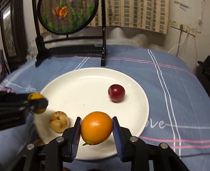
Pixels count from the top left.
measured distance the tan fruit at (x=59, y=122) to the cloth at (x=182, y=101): 0.31 m
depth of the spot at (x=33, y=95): 0.15 m
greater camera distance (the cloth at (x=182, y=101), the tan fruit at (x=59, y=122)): The cloth
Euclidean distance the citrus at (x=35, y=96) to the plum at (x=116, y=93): 0.16 m
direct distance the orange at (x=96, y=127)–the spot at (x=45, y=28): 0.52 m
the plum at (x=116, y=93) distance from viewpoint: 0.22 m
